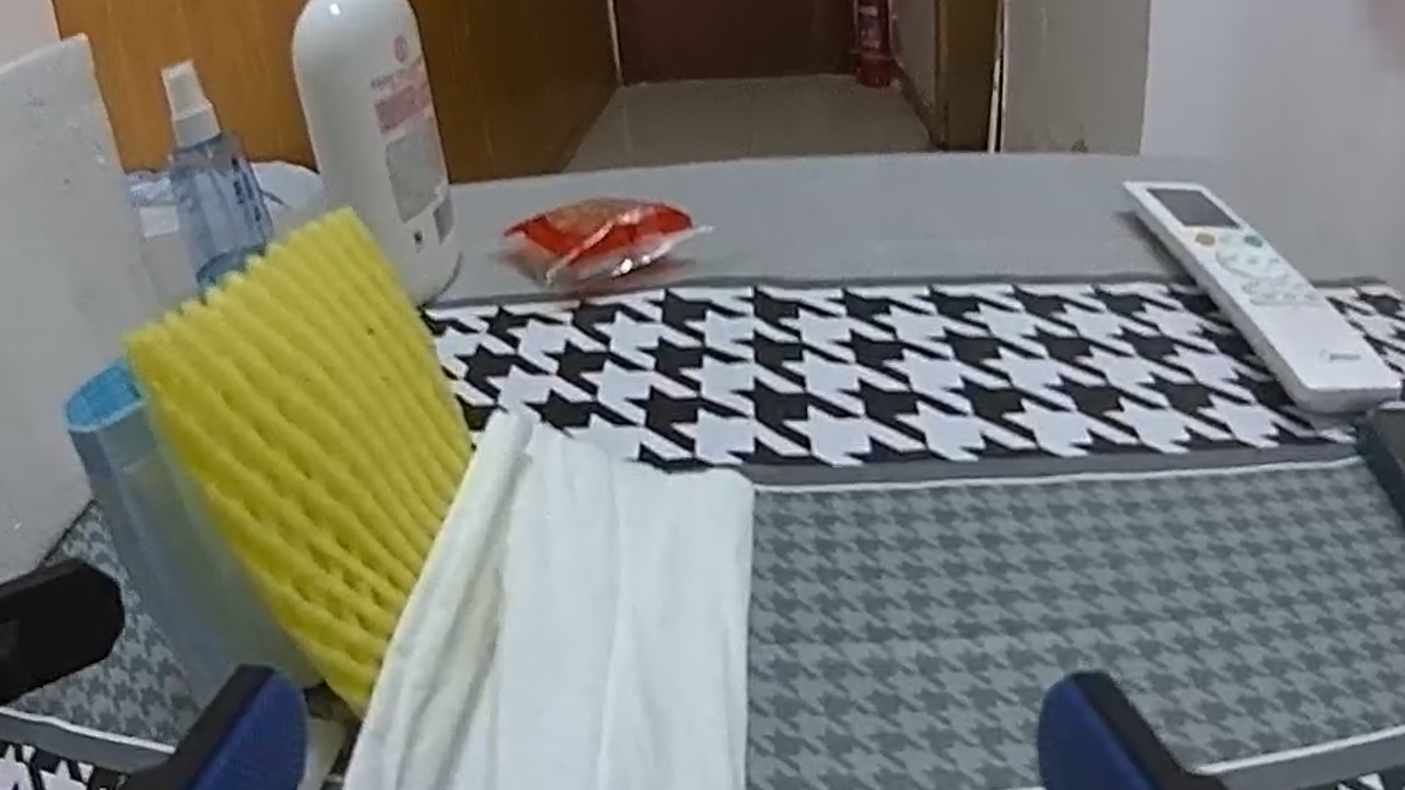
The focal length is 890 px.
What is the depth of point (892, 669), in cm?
19.8
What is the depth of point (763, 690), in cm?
19.8
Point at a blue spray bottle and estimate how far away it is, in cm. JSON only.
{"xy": [211, 190], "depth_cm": 38.2}
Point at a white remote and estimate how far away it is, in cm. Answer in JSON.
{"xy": [1256, 288], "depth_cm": 28.8}
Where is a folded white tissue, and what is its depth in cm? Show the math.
Location: (582, 666)
Opposite edges: (394, 634), (747, 699)
Size in pixels = √((747 - 394)² + (699 - 634)²) = 359 px
Real size ≈ 7.5 cm
Depth = focal length · real size / size in pixels = 890 · 7.5 / 359 = 18.6 cm
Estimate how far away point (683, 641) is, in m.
0.193
